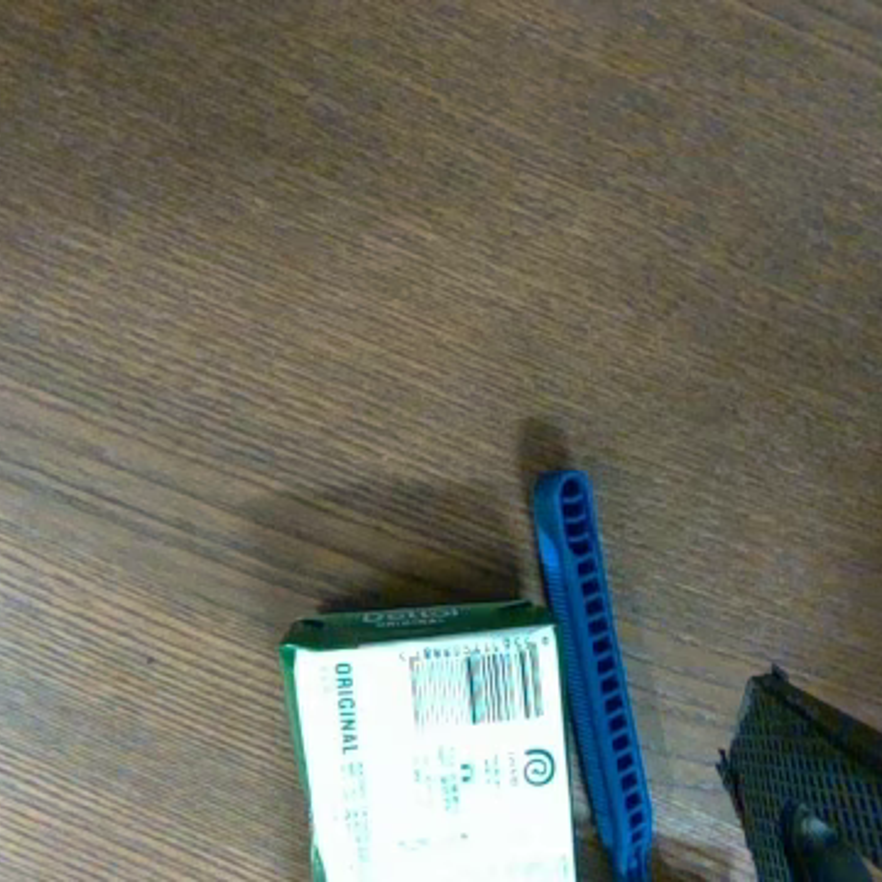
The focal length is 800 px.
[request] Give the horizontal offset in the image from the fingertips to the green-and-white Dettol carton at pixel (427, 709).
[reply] right 0.6 in
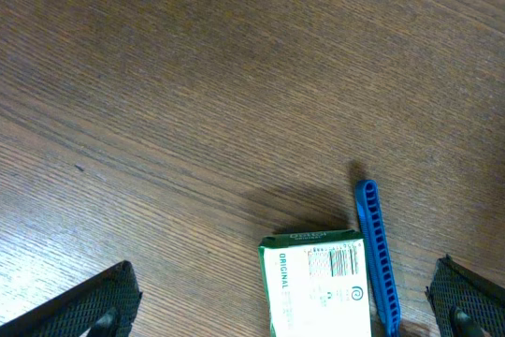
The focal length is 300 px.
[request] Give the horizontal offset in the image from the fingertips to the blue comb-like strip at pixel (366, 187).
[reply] right 1.8 in
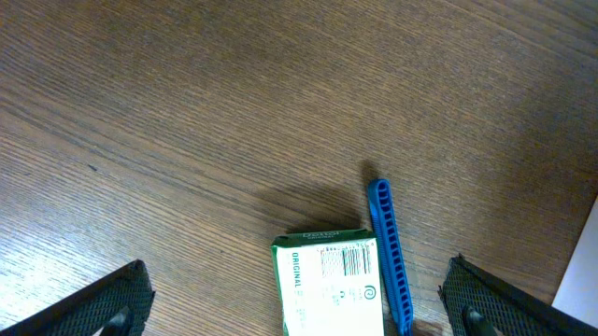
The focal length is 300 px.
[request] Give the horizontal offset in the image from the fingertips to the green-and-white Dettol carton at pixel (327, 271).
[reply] right 0.6 in
